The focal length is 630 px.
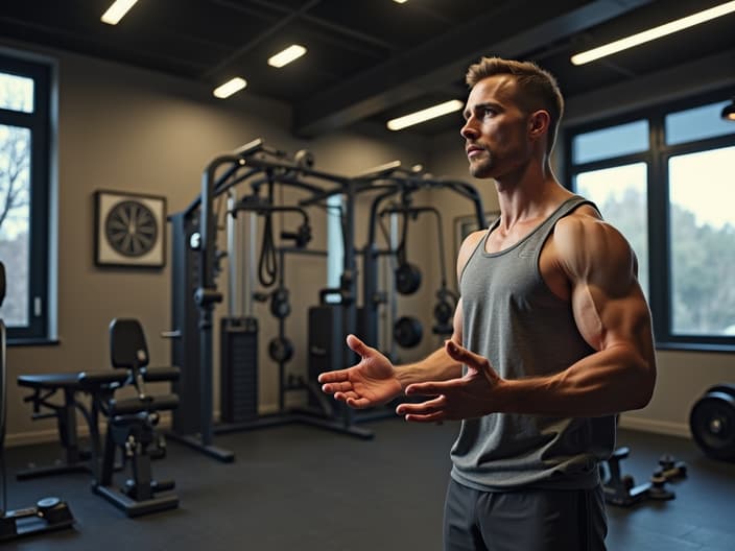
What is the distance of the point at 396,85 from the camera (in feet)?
16.7

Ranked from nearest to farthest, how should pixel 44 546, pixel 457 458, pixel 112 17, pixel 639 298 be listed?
1. pixel 639 298
2. pixel 457 458
3. pixel 44 546
4. pixel 112 17

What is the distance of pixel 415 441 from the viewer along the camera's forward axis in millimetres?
4691

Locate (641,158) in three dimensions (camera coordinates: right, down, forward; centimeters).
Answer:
(238, -102, 545)

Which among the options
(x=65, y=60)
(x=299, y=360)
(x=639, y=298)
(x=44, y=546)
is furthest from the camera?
(x=299, y=360)

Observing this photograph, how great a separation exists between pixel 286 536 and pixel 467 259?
1989 mm

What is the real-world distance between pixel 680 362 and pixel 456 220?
2.83 metres

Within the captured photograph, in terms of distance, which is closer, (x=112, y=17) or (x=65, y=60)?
(x=112, y=17)

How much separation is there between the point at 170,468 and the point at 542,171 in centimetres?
352

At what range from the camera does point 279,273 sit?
5.95 meters

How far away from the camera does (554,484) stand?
3.39ft

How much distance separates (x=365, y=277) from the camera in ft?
19.1

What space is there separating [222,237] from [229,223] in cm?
14

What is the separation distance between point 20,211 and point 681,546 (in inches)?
194

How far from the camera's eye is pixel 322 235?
21.1 feet

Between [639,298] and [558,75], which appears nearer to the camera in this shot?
[639,298]

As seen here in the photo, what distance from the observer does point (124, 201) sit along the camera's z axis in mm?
5195

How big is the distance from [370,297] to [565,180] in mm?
2263

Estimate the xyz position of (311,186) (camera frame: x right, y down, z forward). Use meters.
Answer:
(-0.46, -0.74, 5.17)

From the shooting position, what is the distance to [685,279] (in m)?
5.23

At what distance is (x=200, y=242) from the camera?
13.9 feet

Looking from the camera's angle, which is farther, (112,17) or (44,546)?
(112,17)

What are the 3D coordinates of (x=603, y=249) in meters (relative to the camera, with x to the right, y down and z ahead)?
(0.36, -0.04, 0.96)
